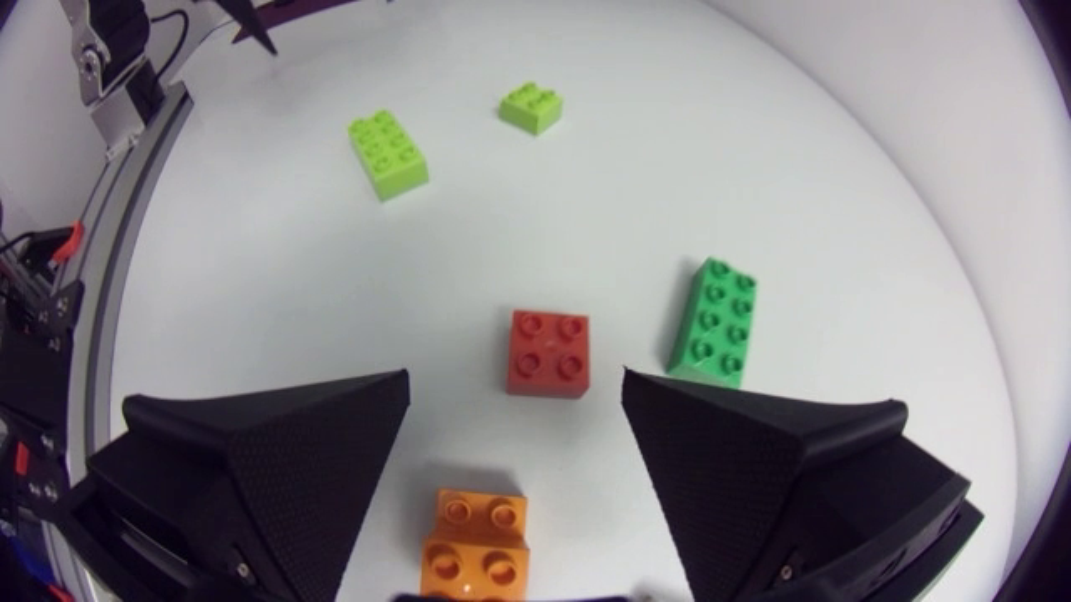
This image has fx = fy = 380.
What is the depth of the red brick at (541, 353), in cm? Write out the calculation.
Physical size: about 3.1 cm
Edges: (509, 351), (589, 357)
Size in pixels = sqrt((589 - 509)^2 + (357 - 351)^2) = 80 px
Distance from the camera = focal length * physical size / size in pixels = 380 * 3.1 / 80 = 14.7 cm
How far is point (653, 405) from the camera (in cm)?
9.5
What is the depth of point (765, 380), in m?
0.163
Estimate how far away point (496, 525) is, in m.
0.109
